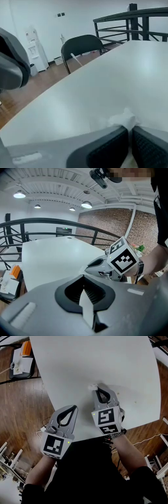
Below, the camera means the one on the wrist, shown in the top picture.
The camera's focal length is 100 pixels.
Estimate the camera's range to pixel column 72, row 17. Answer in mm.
About 2876 mm.
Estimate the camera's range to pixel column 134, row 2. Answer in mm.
About 2792 mm.
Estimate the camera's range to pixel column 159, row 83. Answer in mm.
About 154 mm.
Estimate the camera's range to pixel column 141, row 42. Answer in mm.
About 425 mm.
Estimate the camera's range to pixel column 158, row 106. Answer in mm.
About 117 mm.
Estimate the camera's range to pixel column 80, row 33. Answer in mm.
About 3172 mm.
